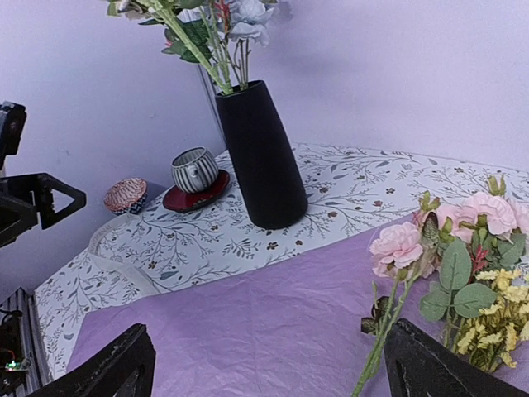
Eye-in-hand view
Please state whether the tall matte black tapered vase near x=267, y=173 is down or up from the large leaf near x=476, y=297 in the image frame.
Up.
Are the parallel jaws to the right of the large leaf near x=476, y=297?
No.
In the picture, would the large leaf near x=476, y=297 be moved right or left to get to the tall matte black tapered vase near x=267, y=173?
Left.
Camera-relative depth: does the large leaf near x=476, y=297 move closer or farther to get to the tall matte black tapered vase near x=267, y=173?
Farther.
